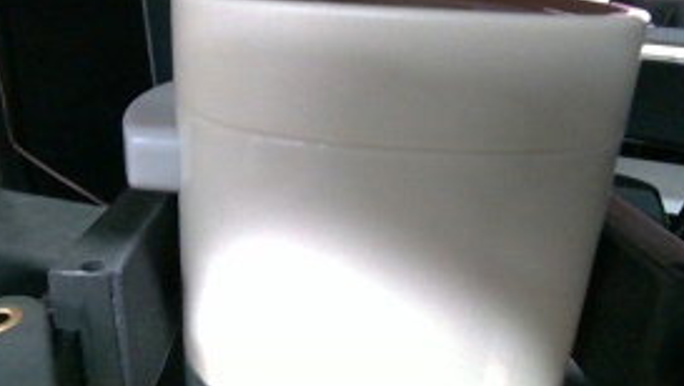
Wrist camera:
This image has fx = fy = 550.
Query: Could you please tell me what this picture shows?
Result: This is a close-up of a pale, off-white cup-like container between dark gripper parts.
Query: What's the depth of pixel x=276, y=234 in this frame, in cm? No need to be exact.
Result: 6
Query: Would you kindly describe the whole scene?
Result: A smooth off-white container shaped like a cup fills most of the view, with a bright patch of light on its lower front and a pale grey piece sticking out at its left. Dark gripper parts are on either side of it, and a brass-coloured ring shows at the lower left. The background is mostly dark, with some lighter areas at the right edge.
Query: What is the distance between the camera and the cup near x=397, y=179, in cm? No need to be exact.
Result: 6
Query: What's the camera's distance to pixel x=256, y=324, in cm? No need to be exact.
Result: 7
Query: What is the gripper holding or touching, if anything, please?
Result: Apparently an off-white cup-like container
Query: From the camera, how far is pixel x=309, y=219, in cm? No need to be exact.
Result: 6
